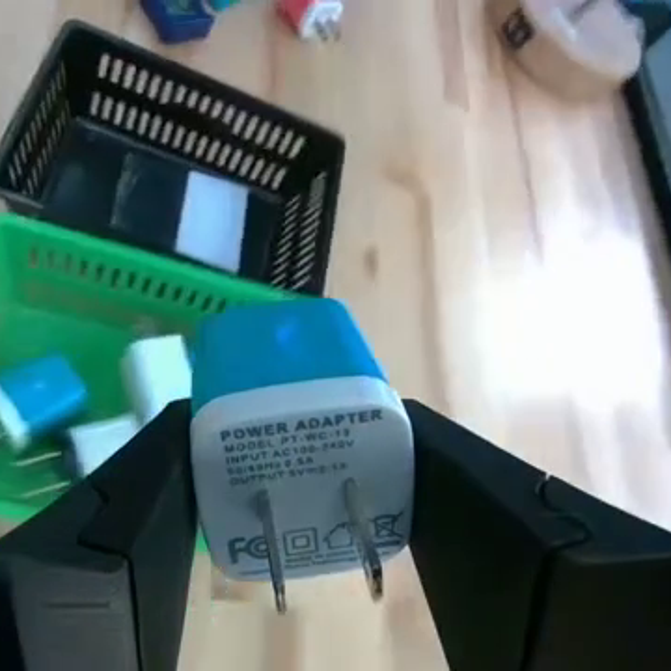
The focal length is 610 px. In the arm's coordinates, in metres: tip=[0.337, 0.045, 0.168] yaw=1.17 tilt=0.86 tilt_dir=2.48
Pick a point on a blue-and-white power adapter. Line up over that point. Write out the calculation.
Blue-and-white power adapter: pixel (293, 403)
Where the gripper would land: (311, 434)
Error right in the image ≈ -0.012 m
Error up in the image ≈ -0.003 m
Image right, in the arm's axes = (cos(yaw), sin(yaw)) = (cos(1.17), sin(1.17)) = (0.390, 0.921)
Image up, in the arm's axes = (-sin(yaw), cos(yaw)) = (-0.921, 0.390)
Move = error right * image right + error up * image up = -0.012 * (0.390, 0.921) + (-0.003) * (-0.921, 0.390) = (-0.002, -0.012) m
Goal = tip + move = (0.337, 0.045) + (-0.002, -0.012) = (0.335, 0.033) m
Length of the move = sqrt((-0.002)^2 + (-0.012)^2) = 0.012 m
Lined up to begin with (within 0.02 m)? 0.012 < 0.02, so yes
